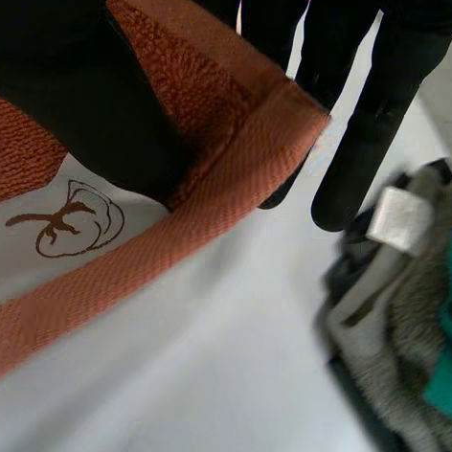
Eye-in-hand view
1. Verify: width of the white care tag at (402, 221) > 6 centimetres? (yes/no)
No.
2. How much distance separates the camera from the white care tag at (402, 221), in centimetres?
Approximately 25.0 centimetres.
